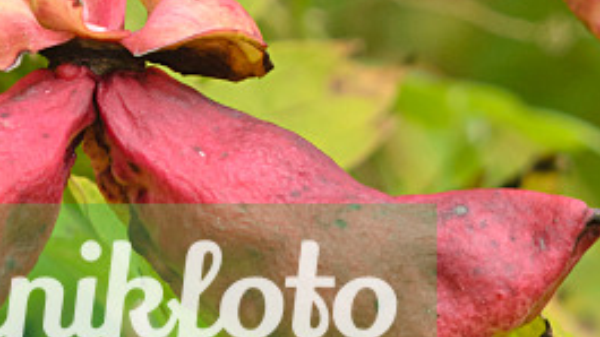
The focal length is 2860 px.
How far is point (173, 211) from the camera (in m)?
0.33
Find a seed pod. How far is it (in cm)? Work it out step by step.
Location: (349, 227)
Edge pixels: (107, 143), (544, 301)
Span in pixels = √((544 − 107)² + (301 − 143)²) = 465 px
Real span ≈ 5.4 cm
Depth = focal length × real span / span in pixels = 2860 × 5.4 / 465 = 33.2 cm
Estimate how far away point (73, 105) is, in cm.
33.2
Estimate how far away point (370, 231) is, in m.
0.33
